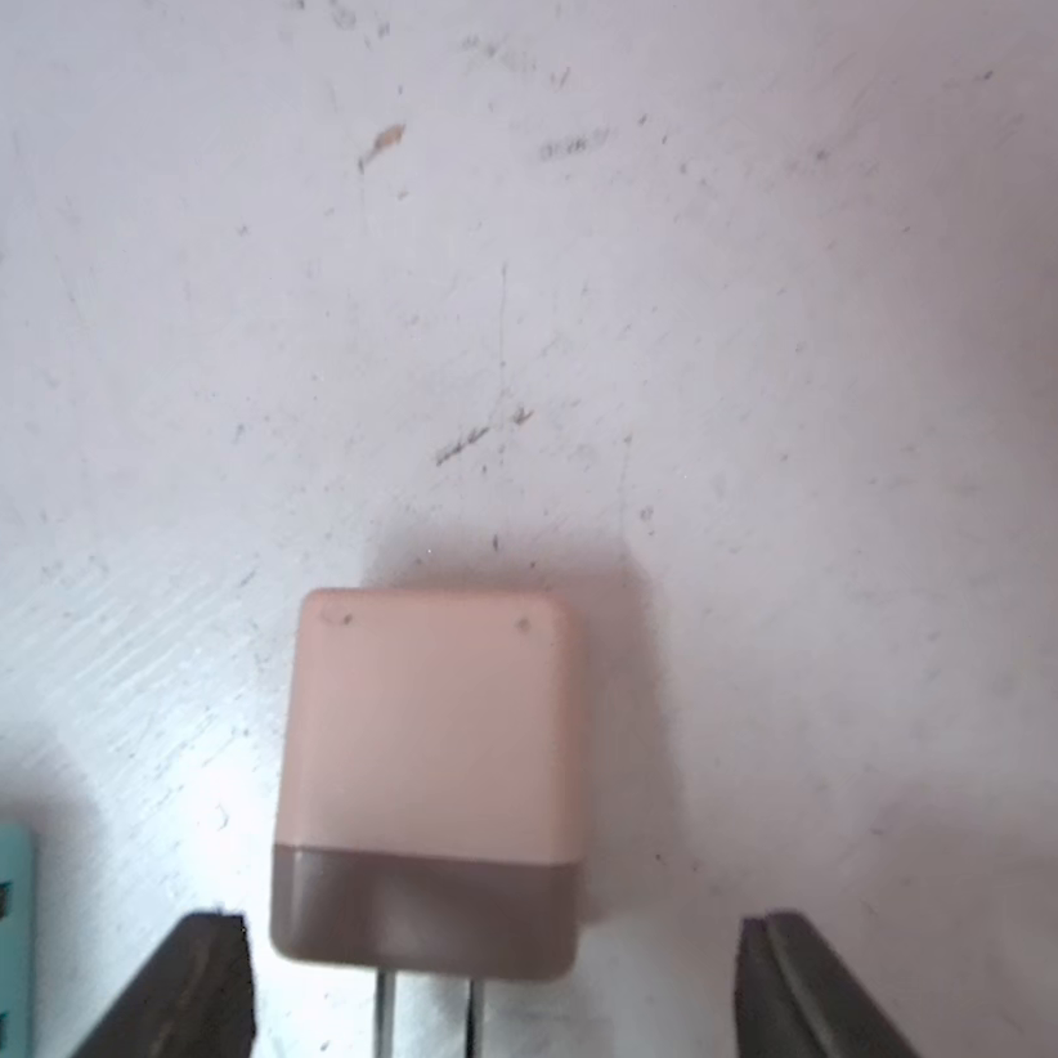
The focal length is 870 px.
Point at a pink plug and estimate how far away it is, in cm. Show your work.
Pixel: (433, 744)
Opposite edges: (276, 824), (585, 847)
Size in the image = sqrt((585 - 276)^2 + (847 - 824)^2) = 310 px
Real size: about 4.0 cm
Distance from the camera = focal length * real size / size in the image = 870 * 4.0 / 310 = 11.2 cm
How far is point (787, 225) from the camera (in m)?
0.144
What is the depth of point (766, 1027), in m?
0.081
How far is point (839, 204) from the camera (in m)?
0.144
